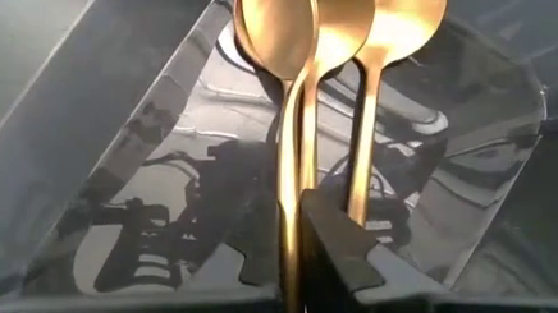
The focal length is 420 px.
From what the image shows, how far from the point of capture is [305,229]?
0.285ft

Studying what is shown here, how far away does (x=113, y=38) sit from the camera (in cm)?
14.8

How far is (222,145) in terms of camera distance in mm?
149

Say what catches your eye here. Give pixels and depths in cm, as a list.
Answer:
- gold spoon [275,9]: 12.9 cm

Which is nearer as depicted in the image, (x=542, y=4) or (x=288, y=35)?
(x=288, y=35)

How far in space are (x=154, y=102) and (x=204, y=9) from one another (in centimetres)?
3.9

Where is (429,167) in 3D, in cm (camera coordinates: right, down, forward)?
(5.4, 0.4, 15.5)

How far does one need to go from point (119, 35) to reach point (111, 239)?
74 mm

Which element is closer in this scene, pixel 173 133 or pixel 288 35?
pixel 288 35

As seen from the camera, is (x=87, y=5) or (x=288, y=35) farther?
(x=87, y=5)

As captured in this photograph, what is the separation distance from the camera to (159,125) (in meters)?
0.148

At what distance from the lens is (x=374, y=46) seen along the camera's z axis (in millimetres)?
149

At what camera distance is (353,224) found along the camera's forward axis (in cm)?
8.4

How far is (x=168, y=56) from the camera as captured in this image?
0.150 m

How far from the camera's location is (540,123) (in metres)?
0.159

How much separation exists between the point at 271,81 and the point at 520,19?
97 mm

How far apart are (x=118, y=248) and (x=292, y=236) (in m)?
0.088

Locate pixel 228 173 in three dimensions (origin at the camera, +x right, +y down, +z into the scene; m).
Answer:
(-0.018, 0.006, 0.149)
